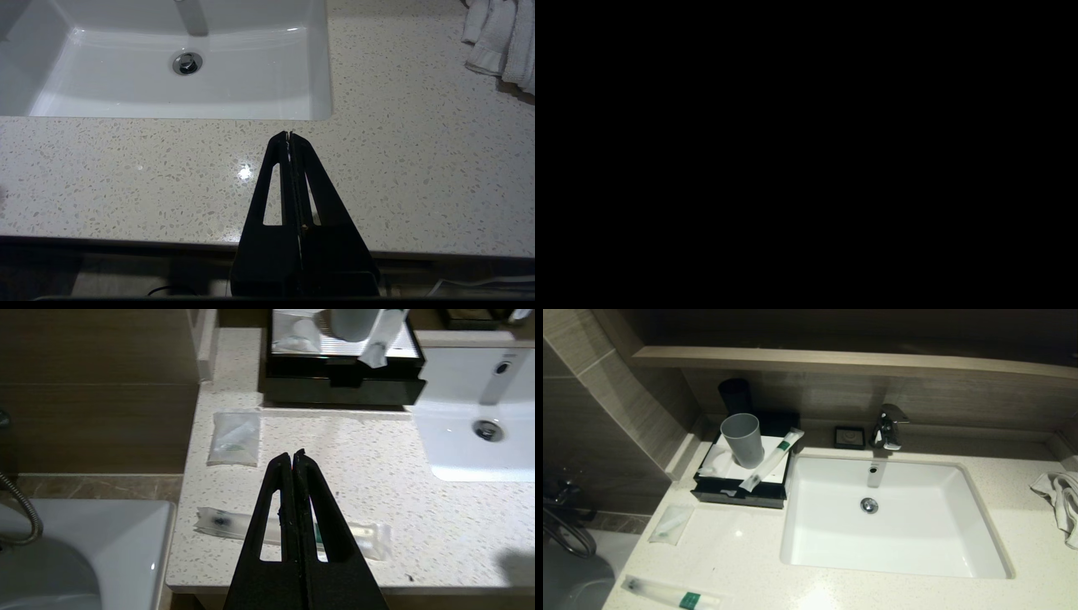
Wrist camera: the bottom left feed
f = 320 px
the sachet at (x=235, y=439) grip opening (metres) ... 0.061
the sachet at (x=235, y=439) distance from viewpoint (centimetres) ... 40.4
